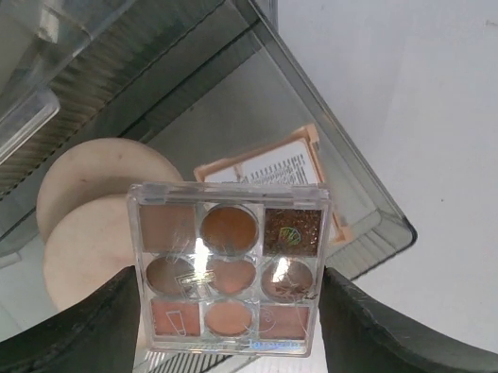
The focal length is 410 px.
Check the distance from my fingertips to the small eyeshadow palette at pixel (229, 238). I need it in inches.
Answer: 1.0 inches
